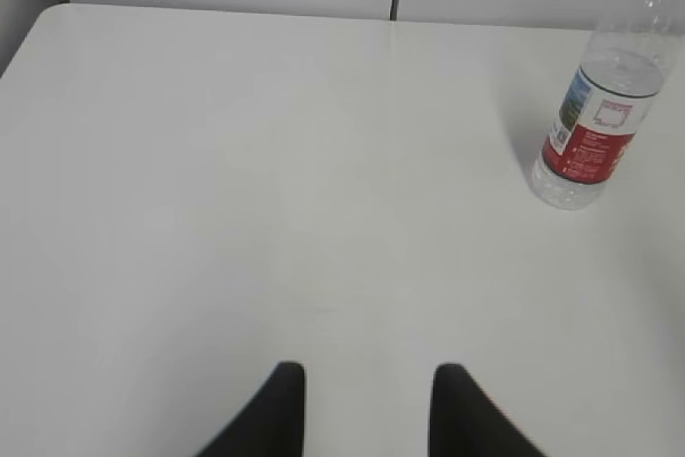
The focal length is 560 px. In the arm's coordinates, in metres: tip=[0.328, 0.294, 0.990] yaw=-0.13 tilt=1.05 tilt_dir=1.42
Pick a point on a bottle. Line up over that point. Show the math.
Bottle: at (594, 130)
Spot straight below the gripper: below the picture
Gap right in the picture: about 0.177 m
Gap up in the picture: about 0.283 m
Picture right, in the arm's axes = (cos(yaw), sin(yaw)) = (cos(-0.13), sin(-0.13)) = (0.992, -0.130)
Picture up, in the arm's axes = (-sin(yaw), cos(yaw)) = (0.130, 0.992)
Move = gap right * picture right + gap up * picture up = 0.177 * (0.992, -0.130) + 0.283 * (0.130, 0.992) = (0.212, 0.258) m
Target = tip + move = (0.328, 0.294) + (0.212, 0.258) = (0.540, 0.552) m
Length of the move = sqrt(0.212^2 + 0.258^2) = 0.334 m
Lined up to begin with (within 0.02 m)? 0.334 >= 0.02, so no
